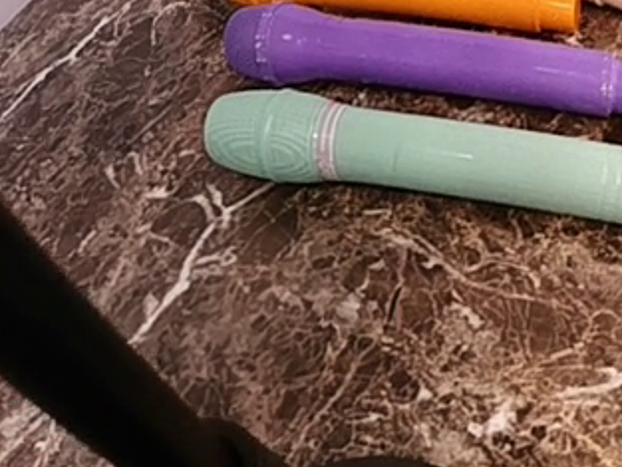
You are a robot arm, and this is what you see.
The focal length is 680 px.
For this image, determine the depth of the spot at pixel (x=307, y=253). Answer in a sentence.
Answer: It's roughly 0.307 m from the lens.
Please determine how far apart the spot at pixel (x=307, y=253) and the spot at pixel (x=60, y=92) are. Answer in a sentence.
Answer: I get 0.265 m.
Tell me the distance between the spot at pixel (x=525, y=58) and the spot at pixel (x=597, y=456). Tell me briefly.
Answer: Approximately 0.184 m.
